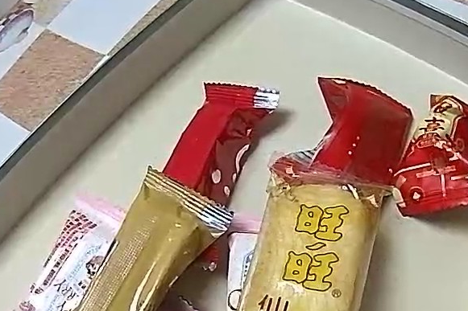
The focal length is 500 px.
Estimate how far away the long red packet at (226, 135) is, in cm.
22.3
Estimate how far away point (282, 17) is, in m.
0.268
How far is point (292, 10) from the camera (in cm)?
26.9
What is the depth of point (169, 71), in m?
0.263
